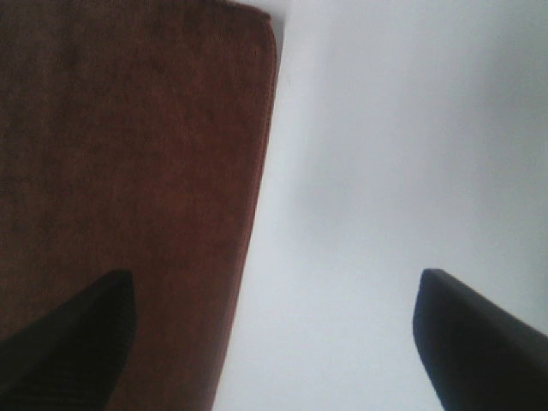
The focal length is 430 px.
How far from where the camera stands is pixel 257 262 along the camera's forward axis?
27.4 centimetres

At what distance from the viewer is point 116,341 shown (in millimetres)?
106

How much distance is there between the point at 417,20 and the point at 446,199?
0.103 metres

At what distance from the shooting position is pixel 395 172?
10.03 inches

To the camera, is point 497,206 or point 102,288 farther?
point 497,206

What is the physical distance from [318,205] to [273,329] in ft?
0.283

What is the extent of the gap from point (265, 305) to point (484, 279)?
135 millimetres

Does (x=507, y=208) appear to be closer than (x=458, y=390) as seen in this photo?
No

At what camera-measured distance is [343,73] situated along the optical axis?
0.806 feet

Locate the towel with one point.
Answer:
[129, 154]

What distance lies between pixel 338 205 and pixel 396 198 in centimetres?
3.5

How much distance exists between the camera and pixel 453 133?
0.245 m

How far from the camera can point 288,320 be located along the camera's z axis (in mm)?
276

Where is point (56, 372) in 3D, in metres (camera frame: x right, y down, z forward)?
(-0.040, 0.034, 0.080)

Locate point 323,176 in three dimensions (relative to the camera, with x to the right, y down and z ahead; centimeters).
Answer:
(3.0, -0.9, 26.1)

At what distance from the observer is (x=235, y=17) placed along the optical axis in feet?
0.783

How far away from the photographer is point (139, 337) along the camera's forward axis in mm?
280
